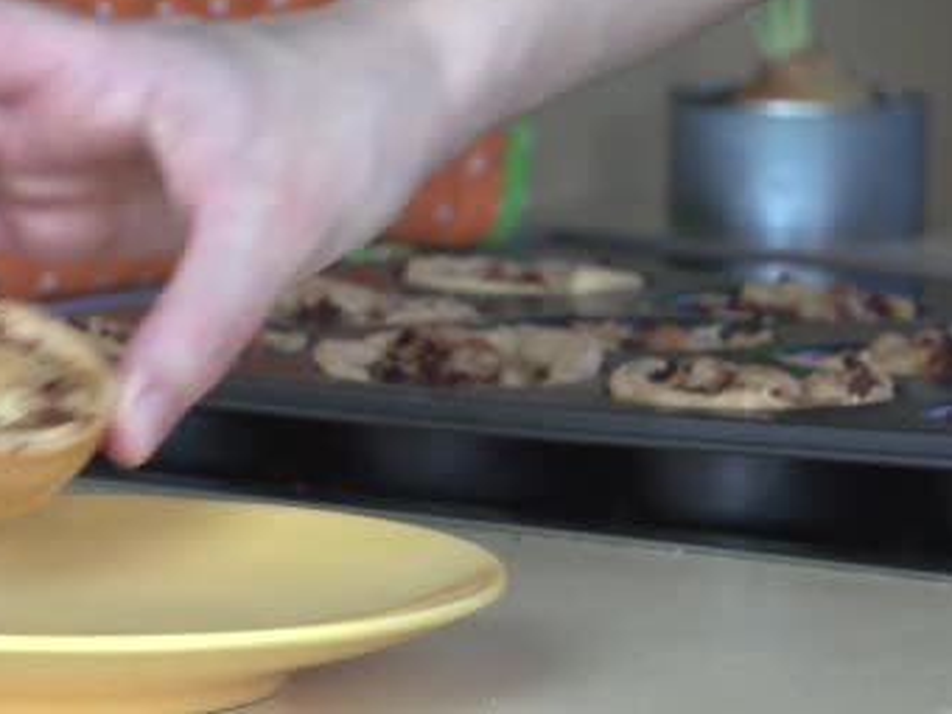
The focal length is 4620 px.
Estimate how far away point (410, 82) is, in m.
1.119
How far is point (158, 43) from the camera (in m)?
1.086
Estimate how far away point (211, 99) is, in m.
1.082
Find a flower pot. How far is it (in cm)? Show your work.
Position in the image: (796, 169)
Opposite edges: (670, 166), (922, 172)
Span in the image = √((922 − 670)² + (172 − 166)²) = 252 px
Real span ≈ 9.9 cm
Depth = focal length × real span / span in the image = 4620 × 9.9 / 252 = 181.5 cm
